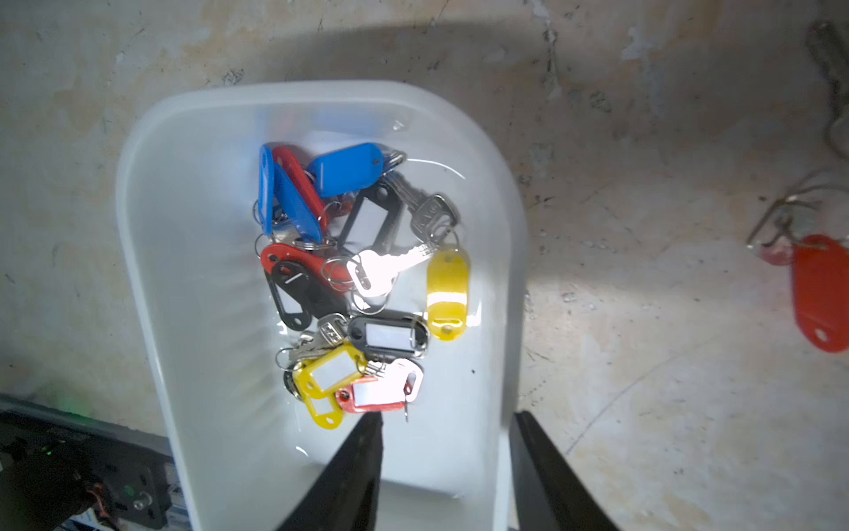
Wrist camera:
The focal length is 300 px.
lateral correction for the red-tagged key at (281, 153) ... left
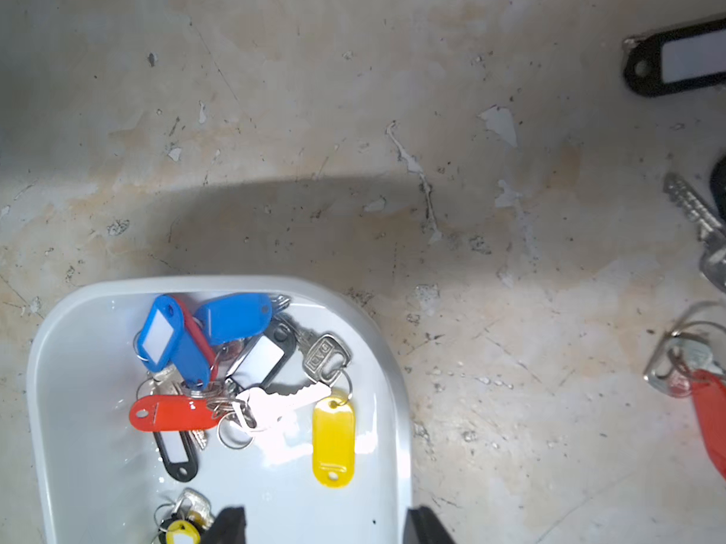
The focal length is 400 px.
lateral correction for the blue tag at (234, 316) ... left
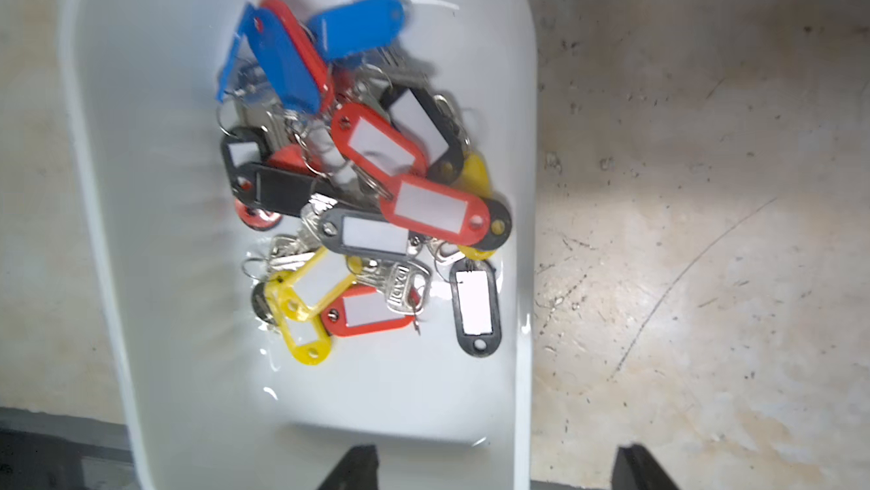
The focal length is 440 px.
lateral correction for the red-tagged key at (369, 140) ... left
